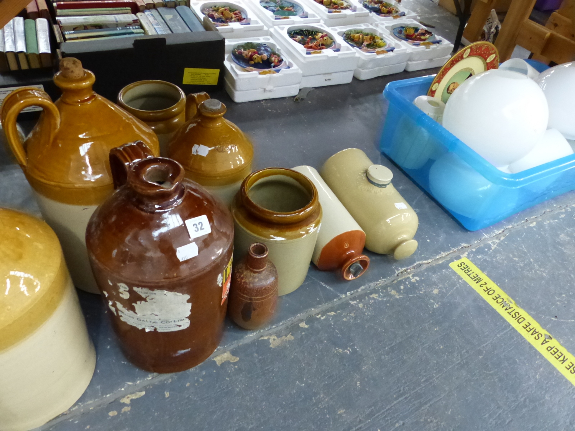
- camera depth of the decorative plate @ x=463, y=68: 129.8 centimeters.
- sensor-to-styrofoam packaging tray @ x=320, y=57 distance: 151.8 centimeters.
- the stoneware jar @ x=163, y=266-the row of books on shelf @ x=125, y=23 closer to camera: The stoneware jar.
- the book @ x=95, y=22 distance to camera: 135.6 centimeters.
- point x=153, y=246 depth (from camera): 76.7 centimeters.
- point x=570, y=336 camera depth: 107.4 centimeters.
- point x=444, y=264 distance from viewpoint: 116.2 centimeters.
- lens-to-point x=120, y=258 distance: 77.2 centimeters.
